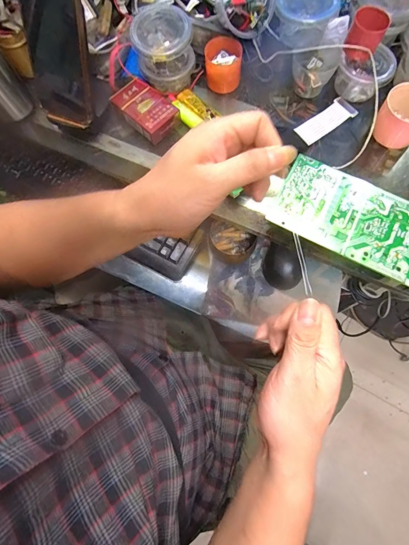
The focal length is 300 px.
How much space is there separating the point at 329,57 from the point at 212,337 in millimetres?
518

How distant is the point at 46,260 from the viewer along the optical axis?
1.053 ft

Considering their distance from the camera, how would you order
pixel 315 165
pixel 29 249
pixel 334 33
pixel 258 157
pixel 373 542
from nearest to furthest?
pixel 258 157 < pixel 29 249 < pixel 315 165 < pixel 334 33 < pixel 373 542

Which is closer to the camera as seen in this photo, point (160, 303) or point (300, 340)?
point (300, 340)

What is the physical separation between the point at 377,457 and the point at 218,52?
1306 millimetres

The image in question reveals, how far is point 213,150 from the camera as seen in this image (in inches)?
9.37

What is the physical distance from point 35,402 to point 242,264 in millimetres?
353

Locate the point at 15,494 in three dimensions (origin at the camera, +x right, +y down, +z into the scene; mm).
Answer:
(-131, 154, 204)

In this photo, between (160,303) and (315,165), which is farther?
(160,303)

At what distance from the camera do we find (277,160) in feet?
0.77

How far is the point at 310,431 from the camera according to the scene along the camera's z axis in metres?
0.22

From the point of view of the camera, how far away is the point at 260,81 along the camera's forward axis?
18.95 inches

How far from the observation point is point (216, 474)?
452 mm

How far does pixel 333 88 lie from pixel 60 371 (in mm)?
541

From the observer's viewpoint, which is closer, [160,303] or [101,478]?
[101,478]

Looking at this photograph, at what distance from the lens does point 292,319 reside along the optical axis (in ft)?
0.80

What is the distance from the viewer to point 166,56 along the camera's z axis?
41.2cm

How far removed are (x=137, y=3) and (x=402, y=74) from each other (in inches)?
15.26

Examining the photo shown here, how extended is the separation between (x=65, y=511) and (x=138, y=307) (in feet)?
1.22

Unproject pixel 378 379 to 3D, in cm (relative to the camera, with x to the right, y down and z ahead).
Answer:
(66.6, 41.2, 110.6)

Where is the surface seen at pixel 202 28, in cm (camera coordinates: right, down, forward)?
(-0.3, -34.8, 45.0)

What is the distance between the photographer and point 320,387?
226 mm

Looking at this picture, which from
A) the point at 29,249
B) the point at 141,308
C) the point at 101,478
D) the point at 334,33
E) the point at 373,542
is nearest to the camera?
the point at 101,478
